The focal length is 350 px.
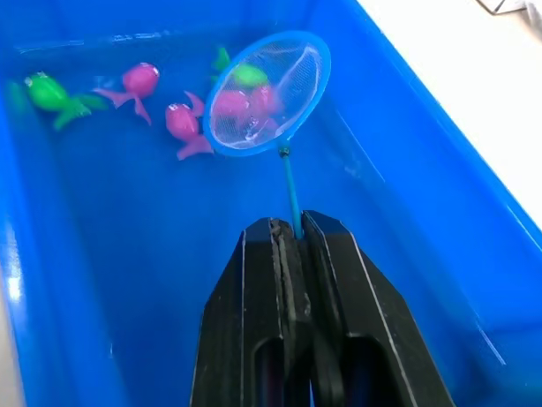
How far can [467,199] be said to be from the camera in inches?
6.75

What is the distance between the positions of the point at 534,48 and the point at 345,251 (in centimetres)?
45.9

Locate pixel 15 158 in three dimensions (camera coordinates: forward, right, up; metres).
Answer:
(0.126, -0.094, 0.017)

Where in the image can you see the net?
(267, 95)

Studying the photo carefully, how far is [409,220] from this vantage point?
0.662ft

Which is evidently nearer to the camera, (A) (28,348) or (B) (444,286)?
(A) (28,348)

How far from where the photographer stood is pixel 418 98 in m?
0.181

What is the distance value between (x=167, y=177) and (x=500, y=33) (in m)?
0.413

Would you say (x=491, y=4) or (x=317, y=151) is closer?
(x=317, y=151)

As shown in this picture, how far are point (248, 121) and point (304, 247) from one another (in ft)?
0.373

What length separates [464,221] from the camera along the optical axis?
0.573 ft

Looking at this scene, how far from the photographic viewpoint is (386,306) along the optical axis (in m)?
0.061

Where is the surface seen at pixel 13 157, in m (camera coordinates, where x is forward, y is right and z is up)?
(0.124, -0.094, 0.017)

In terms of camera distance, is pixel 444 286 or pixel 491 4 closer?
pixel 444 286

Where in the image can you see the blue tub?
(55, 363)

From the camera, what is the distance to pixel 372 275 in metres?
0.066

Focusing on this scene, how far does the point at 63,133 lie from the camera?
18.7 cm

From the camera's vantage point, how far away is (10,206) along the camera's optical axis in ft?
0.360

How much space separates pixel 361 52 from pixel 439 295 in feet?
0.476
